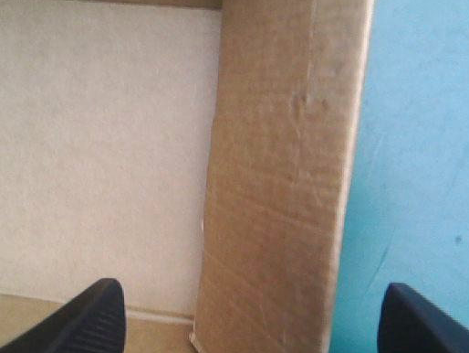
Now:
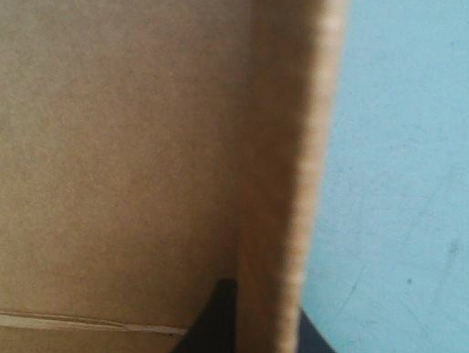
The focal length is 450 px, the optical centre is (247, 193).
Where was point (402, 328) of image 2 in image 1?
[453, 297]
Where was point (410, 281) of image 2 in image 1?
[458, 239]
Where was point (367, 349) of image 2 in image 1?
hidden
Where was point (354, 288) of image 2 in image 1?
[386, 255]
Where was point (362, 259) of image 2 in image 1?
[393, 218]
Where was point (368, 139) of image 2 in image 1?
[387, 60]
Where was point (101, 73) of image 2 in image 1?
out of view
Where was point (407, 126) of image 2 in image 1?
[441, 32]
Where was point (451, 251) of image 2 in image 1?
out of view
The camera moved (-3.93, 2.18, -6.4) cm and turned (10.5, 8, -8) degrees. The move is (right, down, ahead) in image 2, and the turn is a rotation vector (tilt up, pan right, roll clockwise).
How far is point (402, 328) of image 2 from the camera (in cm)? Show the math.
In image 1: (453, 297)
Lens distortion: small
Corrected for the turn = (453, 297) rotated by (-10.5, -8, 8) degrees = (370, 405)
Shift in y = 405 - 328 = 77 px
Pixels from centre = 405 - 193 = 212 px
Depth = (focal length * move down - pixels from centre * move ahead) / shift = (450 * 2.18 - 212 * (-6.4)) / 77 = (981 - (-1356.8)) / 77 = 2337.8 / 77 = 30.4 cm
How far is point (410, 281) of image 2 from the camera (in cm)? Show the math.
In image 1: (458, 239)
Lens distortion: small
Corrected for the turn = (458, 239) rotated by (-10.5, -8, 8) degrees = (379, 345)
Shift in y = 345 - 281 = 64 px
Pixels from centre = 345 - 193 = 152 px
Depth = (focal length * move down - pixels from centre * move ahead) / shift = (450 * 2.18 - 152 * (-6.4)) / 64 = (981 - (-972.8)) / 64 = 1953.8 / 64 = 30.5 cm
